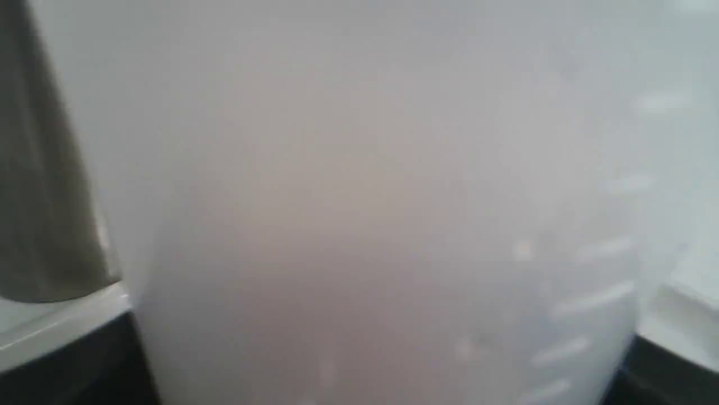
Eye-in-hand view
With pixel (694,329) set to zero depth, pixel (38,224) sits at -6 cm.
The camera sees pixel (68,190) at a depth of 17 cm.
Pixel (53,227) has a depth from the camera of 17 cm.
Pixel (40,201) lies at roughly 16 cm from the camera.
